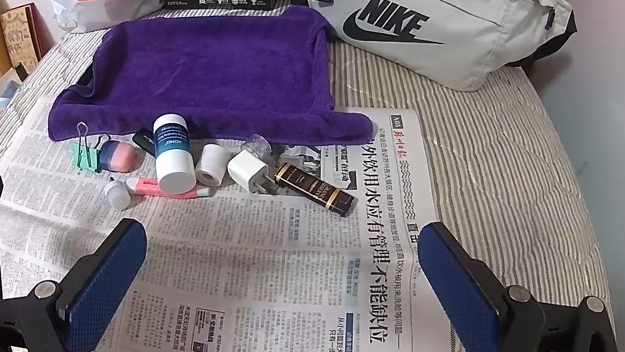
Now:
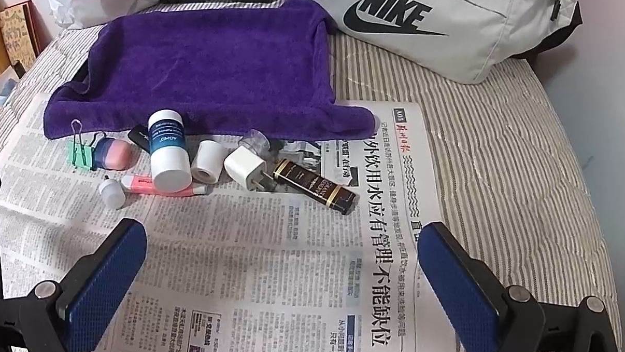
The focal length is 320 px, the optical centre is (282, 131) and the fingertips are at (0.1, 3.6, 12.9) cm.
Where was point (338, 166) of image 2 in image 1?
[337, 170]
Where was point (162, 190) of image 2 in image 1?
[167, 192]
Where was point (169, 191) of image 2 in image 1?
[173, 193]
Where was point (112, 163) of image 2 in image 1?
[117, 165]
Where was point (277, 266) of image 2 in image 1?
[279, 266]
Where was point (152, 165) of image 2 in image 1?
[157, 167]
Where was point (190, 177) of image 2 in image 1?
[195, 180]
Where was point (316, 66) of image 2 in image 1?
[316, 73]
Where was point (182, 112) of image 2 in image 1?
[186, 117]
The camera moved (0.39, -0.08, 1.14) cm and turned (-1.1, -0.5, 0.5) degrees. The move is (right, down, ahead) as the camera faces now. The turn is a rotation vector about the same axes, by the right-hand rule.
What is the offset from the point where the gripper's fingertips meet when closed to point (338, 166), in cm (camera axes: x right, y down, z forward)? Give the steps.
In image 1: (337, 170)
Lens distortion: small
Without the rotation = (337, 170) rotated by (1.1, 0.5, -0.5) degrees = (340, 163)
Disparity in y = 163 - 166 = -3 px, too small to triangulate
Estimated depth: about 31.1 cm
Right of the camera = (x - centre x) * depth / focal length = (338 - 282) * 31.1 / 320 = 5.4 cm
Down from the camera = (y - centre y) * depth / focal length = (166 - 131) * 31.1 / 320 = 3.4 cm
Offset = (right, down, depth) - fingertips = (5.4, 3.4, 31.1) - (0.1, 3.6, 12.9) = (5.3, -0.2, 18.2) cm
If I closed now, would that point be between the fingertips? no
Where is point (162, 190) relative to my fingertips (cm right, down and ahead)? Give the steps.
In image 1: (167, 192)
Lens distortion: small
Without the rotation = (167, 192) rotated by (1.1, 0.5, -0.5) degrees = (171, 186)
Disparity in x = 171 - 162 = 9 px, too small to triangulate
Estimated depth: about 27.2 cm
Right of the camera: about -10.9 cm
Down from the camera: about 5.3 cm
Offset = (right, down, depth) - fingertips = (-10.9, 5.3, 27.2) - (0.1, 3.6, 12.9) = (-11.0, 1.7, 14.3) cm
If I closed now, would that point be between the fingertips? no
